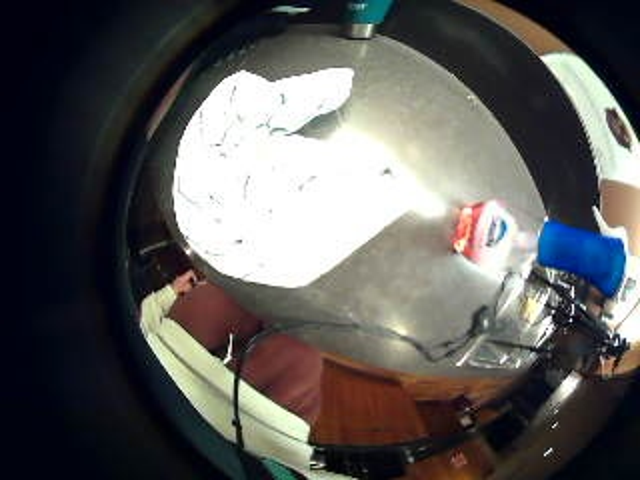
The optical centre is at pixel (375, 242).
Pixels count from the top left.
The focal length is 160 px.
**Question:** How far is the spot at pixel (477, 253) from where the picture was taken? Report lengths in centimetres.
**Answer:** 21.1

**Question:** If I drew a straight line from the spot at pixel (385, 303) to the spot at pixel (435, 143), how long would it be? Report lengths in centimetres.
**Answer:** 28.3

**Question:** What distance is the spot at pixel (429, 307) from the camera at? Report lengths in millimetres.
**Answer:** 280

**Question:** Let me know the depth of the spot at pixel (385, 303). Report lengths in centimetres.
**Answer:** 25.9

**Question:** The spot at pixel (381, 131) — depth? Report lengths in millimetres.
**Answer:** 215

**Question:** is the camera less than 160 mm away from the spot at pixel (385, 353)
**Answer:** no

